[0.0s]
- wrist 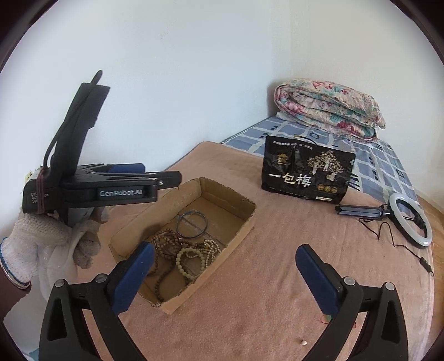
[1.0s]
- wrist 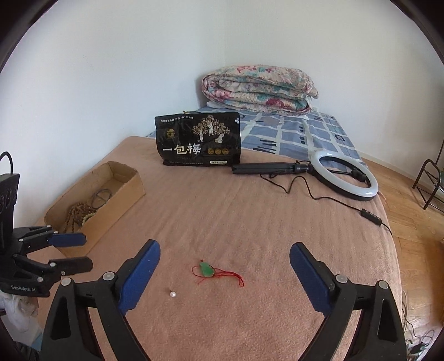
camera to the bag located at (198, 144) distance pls 446 mm.
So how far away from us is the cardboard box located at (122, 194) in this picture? 318 mm.
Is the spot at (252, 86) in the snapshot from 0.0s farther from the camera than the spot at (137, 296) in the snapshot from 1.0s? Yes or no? Yes.
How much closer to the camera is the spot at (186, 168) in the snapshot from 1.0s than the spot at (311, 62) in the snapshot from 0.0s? 480 mm.
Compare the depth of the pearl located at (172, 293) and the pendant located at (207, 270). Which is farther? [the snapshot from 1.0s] The pendant.
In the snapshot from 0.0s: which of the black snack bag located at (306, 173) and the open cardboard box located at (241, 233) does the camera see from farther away The black snack bag.
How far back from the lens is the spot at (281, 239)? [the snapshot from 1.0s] 288 mm.
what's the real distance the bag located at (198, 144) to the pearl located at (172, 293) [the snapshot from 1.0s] 364 mm.
